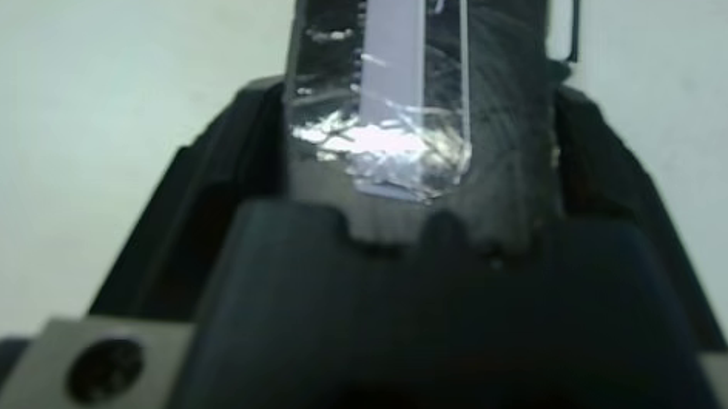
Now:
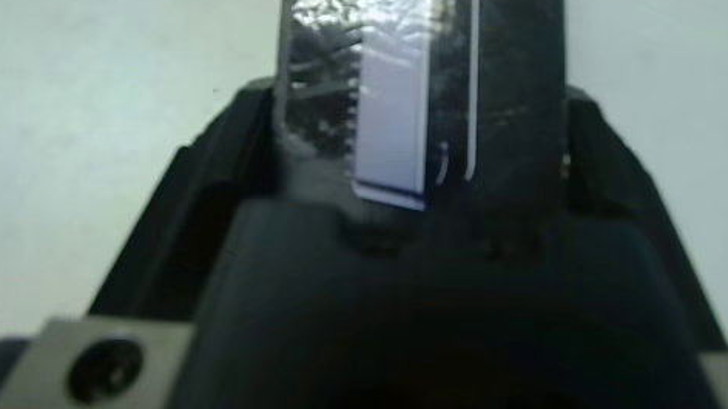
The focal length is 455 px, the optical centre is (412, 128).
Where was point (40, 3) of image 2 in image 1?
[210, 7]
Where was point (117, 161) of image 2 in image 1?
hidden
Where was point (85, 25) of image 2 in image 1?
[244, 27]
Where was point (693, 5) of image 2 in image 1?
out of view
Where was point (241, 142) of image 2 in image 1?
on the gripper
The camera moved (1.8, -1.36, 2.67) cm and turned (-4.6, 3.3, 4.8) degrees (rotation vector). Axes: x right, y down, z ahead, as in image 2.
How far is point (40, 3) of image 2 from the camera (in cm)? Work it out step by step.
Same point in image 1: (210, 7)
Lens distortion: small
Without the rotation = (210, 7) rotated by (4.6, -3.3, -4.8) degrees = (161, -18)
Parallax in x = 161 − 40 = 121 px
Pixels from centre = 161 − 412 = -251 px
Depth = (focal length × move right − pixels from centre × move ahead) ÷ parallax = (455 × 1.8 − (-251) × 2.67) ÷ 121 = (819 − (-670.17)) ÷ 121 = 1489.17 ÷ 121 = 12.3 cm
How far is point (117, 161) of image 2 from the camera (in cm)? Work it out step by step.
Same point in image 1: hidden, so can't triangulate
Depth ≈ 11.0 cm
